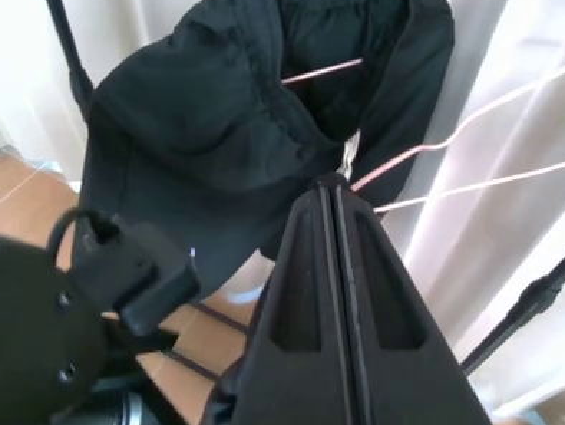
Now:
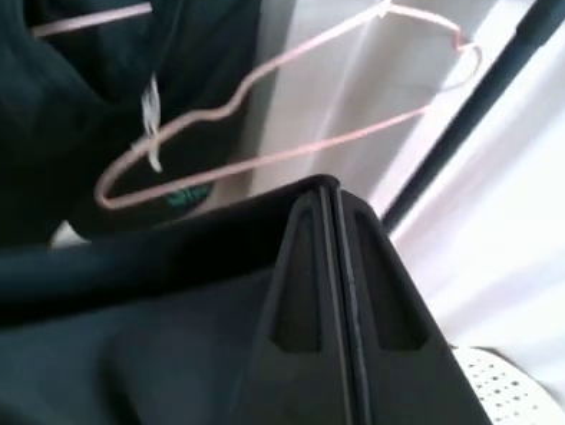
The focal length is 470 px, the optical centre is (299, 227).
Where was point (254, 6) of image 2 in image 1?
[446, 56]
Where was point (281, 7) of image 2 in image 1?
[471, 56]
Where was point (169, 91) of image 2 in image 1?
[364, 131]
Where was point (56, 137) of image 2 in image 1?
[280, 167]
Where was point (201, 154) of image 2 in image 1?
[379, 188]
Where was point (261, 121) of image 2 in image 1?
[436, 160]
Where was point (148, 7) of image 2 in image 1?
[358, 62]
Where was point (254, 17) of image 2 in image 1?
[444, 66]
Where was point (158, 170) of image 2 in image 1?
hidden
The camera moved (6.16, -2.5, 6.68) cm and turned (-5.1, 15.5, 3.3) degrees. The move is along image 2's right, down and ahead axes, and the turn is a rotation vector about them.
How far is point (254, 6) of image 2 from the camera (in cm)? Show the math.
Same point in image 1: (446, 56)
Lens distortion: small
Without the rotation = (446, 56) rotated by (5.1, -15.5, -3.3) degrees = (306, 11)
Parallax in x = 306 - 254 = 52 px
Pixels from centre = 306 - 299 = 7 px
Depth = (focal length * move right - pixels from centre * move ahead) / parallax = (470 * 6.16 - 7 * 6.68) / 52 = (2895.2 - 46.76) / 52 = 2848.44 / 52 = 54.8 cm
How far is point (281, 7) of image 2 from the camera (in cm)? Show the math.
Same point in image 1: (471, 56)
Lens distortion: small
Without the rotation = (471, 56) rotated by (5.1, -15.5, -3.3) degrees = (330, 12)
Parallax in x = 330 - 281 = 49 px
Pixels from centre = 330 - 299 = 31 px
Depth = (focal length * move right - pixels from centre * move ahead) / parallax = (470 * 6.16 - 31 * 6.68) / 49 = (2895.2 - 207.08) / 49 = 2688.12 / 49 = 54.9 cm
